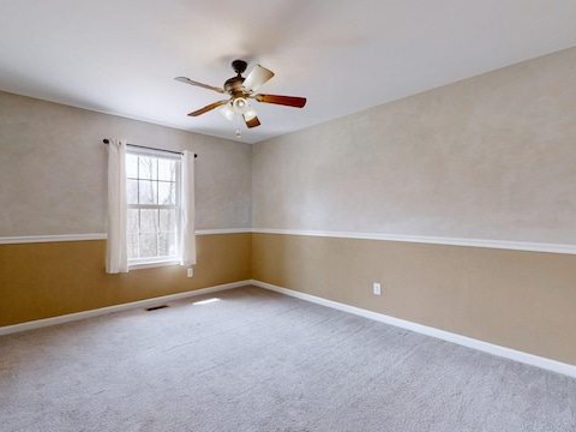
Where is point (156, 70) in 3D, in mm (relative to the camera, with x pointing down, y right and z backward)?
(-1264, -1145, -2562)

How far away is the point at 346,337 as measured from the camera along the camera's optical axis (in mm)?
3125

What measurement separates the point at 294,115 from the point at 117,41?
7.17 feet

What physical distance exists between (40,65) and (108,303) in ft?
8.56

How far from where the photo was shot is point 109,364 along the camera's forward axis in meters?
2.37

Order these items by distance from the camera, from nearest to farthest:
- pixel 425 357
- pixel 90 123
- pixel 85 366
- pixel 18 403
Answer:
pixel 18 403, pixel 85 366, pixel 425 357, pixel 90 123

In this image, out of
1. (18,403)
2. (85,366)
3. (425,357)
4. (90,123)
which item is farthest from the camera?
(90,123)

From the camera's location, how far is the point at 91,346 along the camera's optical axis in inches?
105

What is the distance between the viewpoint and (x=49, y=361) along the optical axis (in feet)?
7.69

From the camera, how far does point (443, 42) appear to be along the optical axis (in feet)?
7.85

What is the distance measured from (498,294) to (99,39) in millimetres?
3765

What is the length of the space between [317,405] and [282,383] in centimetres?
32

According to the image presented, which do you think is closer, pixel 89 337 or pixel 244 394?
pixel 244 394

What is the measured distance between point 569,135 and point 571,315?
1344 millimetres

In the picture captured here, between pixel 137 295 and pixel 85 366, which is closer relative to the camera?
pixel 85 366

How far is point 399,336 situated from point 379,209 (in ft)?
4.39

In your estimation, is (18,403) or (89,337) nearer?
(18,403)

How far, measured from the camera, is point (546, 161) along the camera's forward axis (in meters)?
2.66

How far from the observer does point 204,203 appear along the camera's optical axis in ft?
14.9

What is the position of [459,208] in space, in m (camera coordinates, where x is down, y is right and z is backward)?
(-0.07, 1.56, -3.08)

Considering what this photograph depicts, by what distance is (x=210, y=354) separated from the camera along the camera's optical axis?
104 inches

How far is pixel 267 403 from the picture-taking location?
2003 mm

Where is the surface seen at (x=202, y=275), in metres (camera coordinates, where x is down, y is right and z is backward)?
(0.89, -1.30, -4.52)
